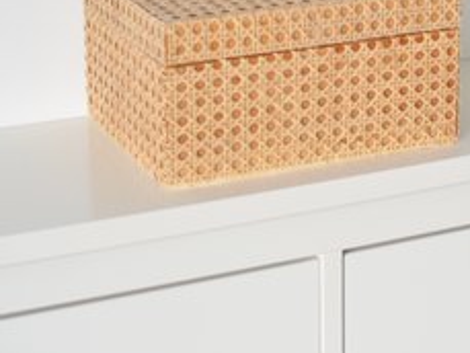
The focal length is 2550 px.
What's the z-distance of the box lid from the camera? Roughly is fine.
around 6 feet
